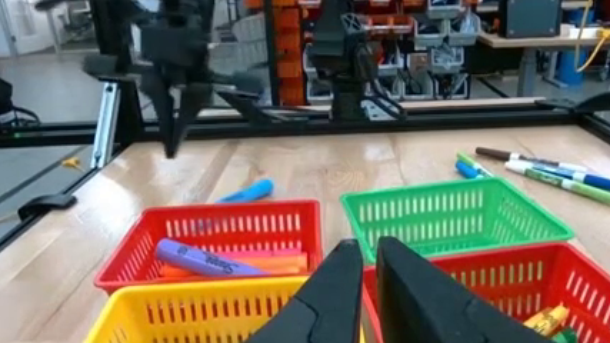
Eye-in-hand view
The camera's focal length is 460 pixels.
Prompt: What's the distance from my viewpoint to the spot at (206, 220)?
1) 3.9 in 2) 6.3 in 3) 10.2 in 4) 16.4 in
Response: 4

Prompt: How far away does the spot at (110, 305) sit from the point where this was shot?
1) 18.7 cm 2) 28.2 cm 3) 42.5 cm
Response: 2

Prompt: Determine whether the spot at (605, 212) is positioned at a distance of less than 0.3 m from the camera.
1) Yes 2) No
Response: 2

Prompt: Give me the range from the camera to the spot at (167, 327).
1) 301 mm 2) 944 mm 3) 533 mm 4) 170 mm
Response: 1

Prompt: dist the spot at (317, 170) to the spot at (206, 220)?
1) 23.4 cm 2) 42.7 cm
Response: 1

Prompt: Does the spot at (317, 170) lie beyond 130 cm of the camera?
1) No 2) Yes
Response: 1

